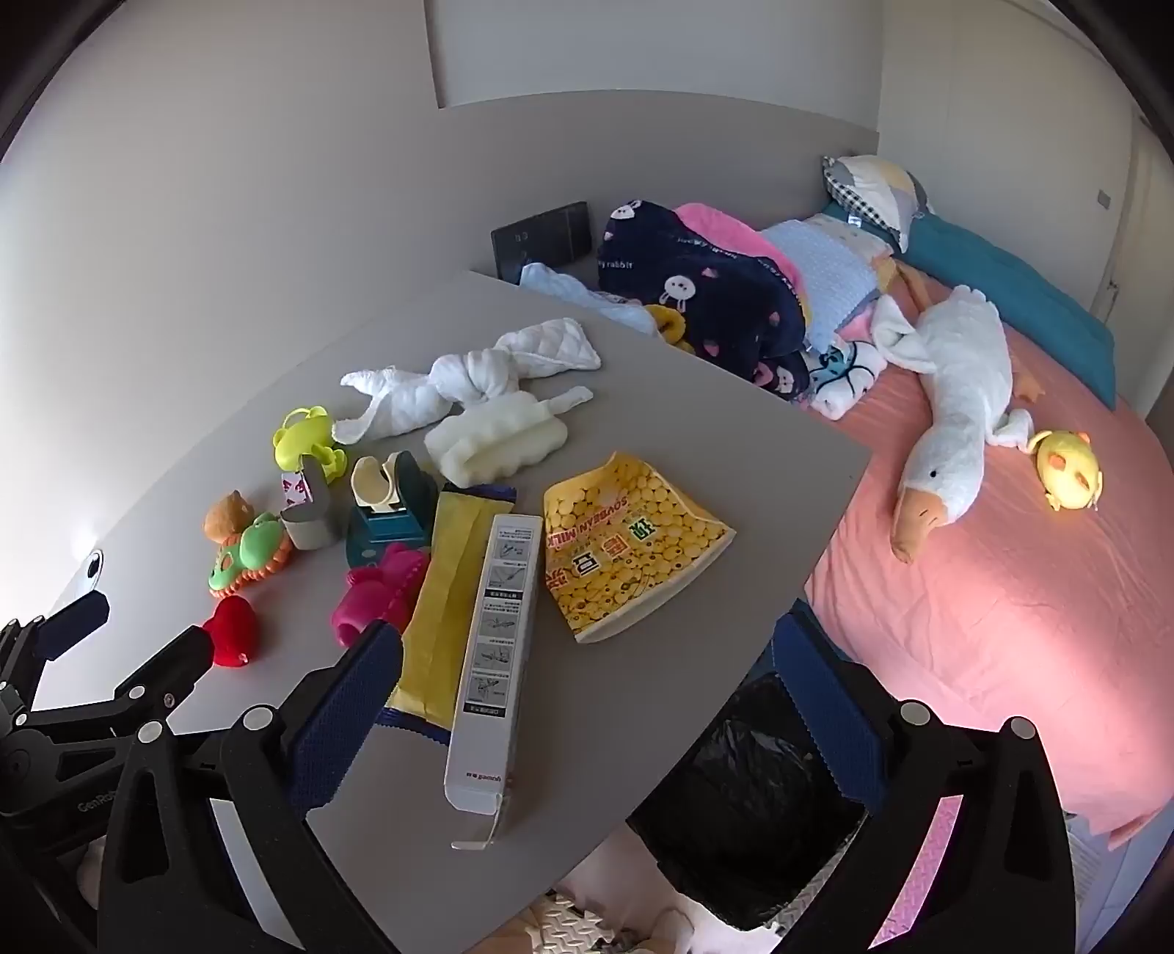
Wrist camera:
Input: I'd like the distance from the camera to the long white carton located at [478, 750]. Give it in centimeters.
Output: 16.3 cm
Input: Distance of the yellow snack bag located at [629, 541] from the lens (centimeters)?
Output: 23.8 cm
Input: What's the 3D distance the long white carton located at [478, 750] to the yellow snack bag located at [629, 541] (centimeters)?
Output: 13.0 cm
Input: Measure the width of the yellow snack bag located at [629, 541] from the image. Give it in centimeters.
Output: 9.2 cm
